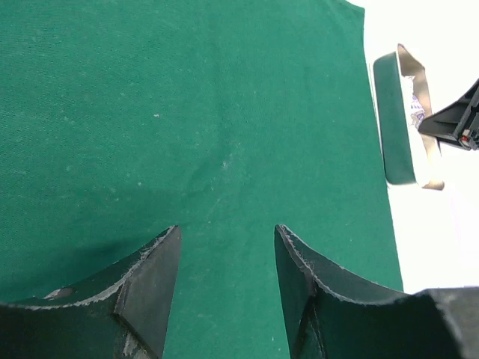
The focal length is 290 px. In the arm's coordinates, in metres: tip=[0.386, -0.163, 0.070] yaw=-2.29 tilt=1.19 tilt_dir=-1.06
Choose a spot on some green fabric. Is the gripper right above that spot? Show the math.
Green fabric: pixel (213, 117)
Where the gripper would land: (174, 234)
Gap right in the picture ≈ 0.027 m
Gap up in the picture ≈ 0.090 m
Picture right, in the arm's axes = (cos(yaw), sin(yaw)) = (cos(-2.29), sin(-2.29)) = (-0.659, -0.752)
Picture up, in the arm's axes = (-sin(yaw), cos(yaw)) = (0.752, -0.659)
Move = gap right × picture right + gap up × picture up = 0.027 × (-0.659, -0.752) + 0.090 × (0.752, -0.659) = (0.050, -0.080) m
Goal = tip + move = (0.386, -0.163) + (0.050, -0.080) = (0.436, -0.243) m
Distance to move = √(0.050² + (-0.080)²) = 0.094 m
Lined up (within 0.02 m)? 0.094 ≥ 0.02, so no
